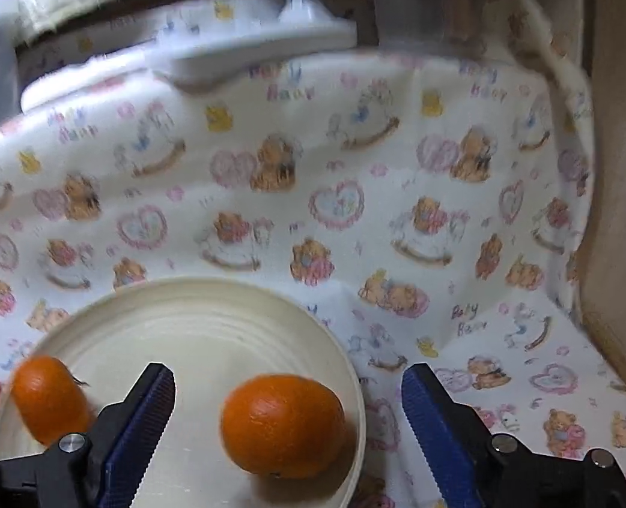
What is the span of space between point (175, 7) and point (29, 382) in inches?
11.54

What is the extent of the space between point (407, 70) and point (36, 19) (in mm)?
277

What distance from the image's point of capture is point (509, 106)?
21.4cm

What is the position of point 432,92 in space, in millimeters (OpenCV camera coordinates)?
(76, -102, 209)

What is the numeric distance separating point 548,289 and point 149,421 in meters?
0.31

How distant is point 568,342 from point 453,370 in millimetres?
98

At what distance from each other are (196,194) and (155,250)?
0.05m

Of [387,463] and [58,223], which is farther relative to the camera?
[58,223]

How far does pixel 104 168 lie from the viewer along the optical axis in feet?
0.66

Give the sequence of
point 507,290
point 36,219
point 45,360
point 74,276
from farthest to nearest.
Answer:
point 507,290 > point 74,276 > point 36,219 > point 45,360

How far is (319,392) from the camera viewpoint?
12.9cm

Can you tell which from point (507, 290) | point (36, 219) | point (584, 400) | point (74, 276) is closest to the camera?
point (584, 400)

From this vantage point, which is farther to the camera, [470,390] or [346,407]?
[470,390]

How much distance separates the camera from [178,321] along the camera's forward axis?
0.713 feet

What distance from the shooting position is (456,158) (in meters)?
0.22

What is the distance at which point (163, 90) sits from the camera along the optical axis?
18.5 centimetres

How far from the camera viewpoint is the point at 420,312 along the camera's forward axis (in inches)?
9.67

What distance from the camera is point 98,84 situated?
21.1cm

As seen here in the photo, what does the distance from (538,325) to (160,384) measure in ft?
0.87

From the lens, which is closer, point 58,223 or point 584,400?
point 584,400

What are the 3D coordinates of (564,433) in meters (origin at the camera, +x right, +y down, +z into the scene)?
(0.146, 0.100, 0.156)

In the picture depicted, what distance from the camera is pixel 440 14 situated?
194 millimetres

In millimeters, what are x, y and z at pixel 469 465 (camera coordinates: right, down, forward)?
(34, 44, 63)
